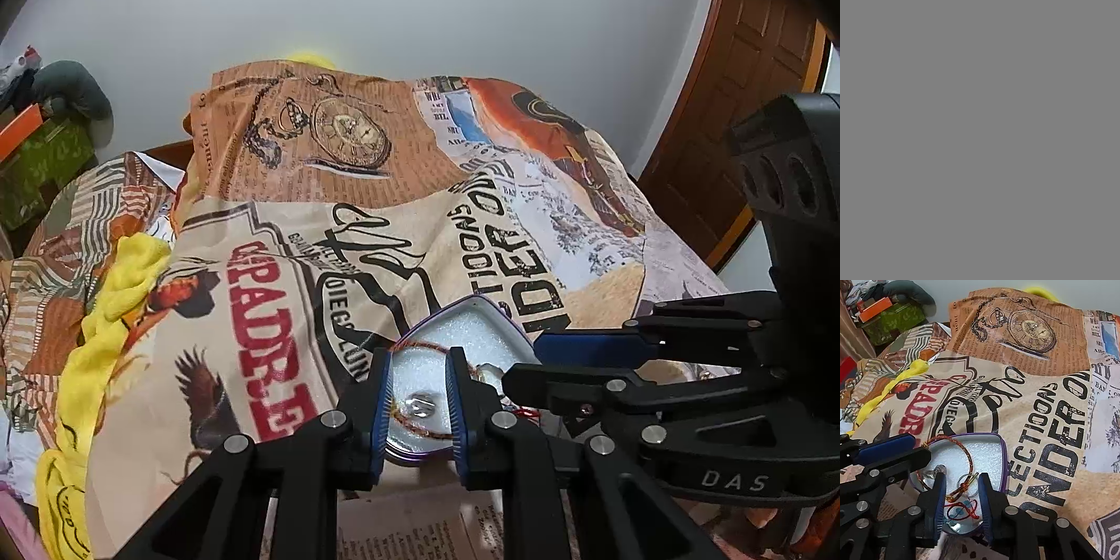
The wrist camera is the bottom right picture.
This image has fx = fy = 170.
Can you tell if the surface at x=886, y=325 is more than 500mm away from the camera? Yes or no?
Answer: Yes
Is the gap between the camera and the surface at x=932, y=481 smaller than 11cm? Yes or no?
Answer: No
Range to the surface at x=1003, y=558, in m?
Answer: 0.099m
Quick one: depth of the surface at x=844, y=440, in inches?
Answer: 4.6in
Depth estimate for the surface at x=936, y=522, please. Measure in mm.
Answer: 68mm
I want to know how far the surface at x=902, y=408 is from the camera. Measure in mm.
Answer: 230mm
